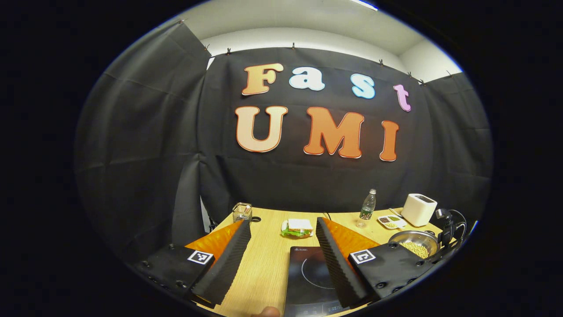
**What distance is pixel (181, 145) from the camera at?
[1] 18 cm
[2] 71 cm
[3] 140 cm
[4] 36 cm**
[2] 71 cm

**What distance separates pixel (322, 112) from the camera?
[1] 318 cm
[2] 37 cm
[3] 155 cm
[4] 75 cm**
[4] 75 cm

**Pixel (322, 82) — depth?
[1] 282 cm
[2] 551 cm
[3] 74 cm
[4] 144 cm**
[3] 74 cm

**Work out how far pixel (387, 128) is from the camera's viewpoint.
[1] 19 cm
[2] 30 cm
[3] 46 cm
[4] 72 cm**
[4] 72 cm

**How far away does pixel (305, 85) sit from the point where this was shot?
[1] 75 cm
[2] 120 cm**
[1] 75 cm

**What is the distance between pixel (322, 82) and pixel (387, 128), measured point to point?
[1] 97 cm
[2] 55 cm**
[2] 55 cm

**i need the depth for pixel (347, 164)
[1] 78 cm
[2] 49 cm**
[1] 78 cm

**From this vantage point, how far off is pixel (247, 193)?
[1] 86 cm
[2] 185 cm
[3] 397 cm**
[1] 86 cm

